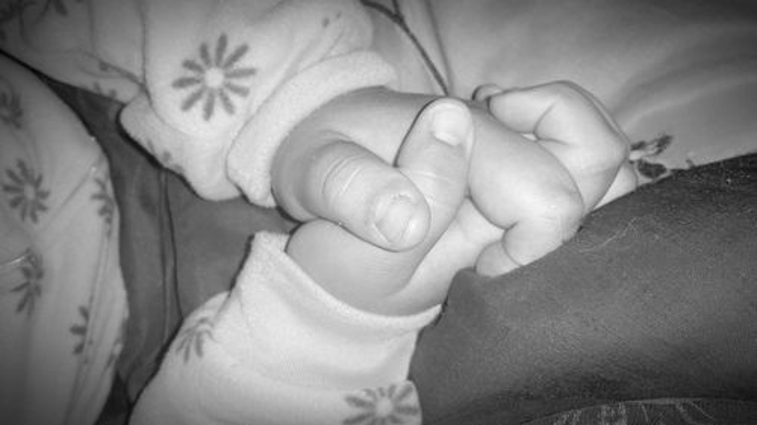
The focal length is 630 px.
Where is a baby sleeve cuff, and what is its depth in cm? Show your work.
Location: (314, 327)
Opposite edges: (232, 292), (408, 368)
Apparent size = sqrt((408 - 232)^2 + (368 - 292)^2) = 192 px
Real size: about 5.8 cm
Depth = focal length * real size / apparent size = 630 * 5.8 / 192 = 19.0 cm
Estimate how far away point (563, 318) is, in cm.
15.7
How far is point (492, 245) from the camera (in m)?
0.174
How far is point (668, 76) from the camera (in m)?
0.186
